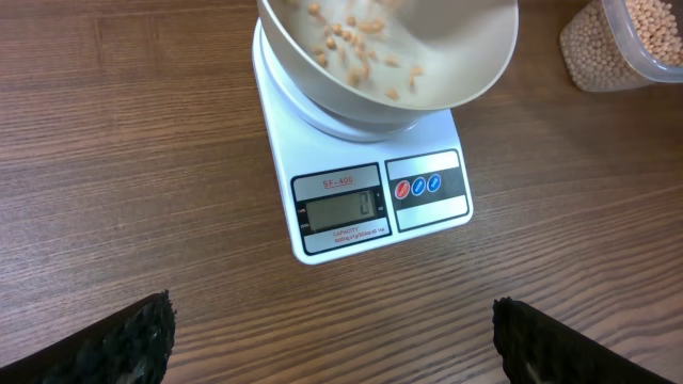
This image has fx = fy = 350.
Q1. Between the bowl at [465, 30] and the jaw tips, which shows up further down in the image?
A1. In the image, the jaw tips appear further down.

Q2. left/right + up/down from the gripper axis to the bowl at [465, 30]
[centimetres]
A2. Move the gripper 9.0 cm right and 6.8 cm up.

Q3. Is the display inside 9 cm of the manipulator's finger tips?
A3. no

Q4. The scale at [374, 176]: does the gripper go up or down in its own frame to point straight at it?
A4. To aim directly at the scale at [374, 176], the end effector must shift, in its own frame, down.

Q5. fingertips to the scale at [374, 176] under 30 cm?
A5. yes

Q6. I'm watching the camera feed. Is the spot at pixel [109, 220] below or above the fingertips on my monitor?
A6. The spot at pixel [109, 220] appears above the fingertips in the frame.

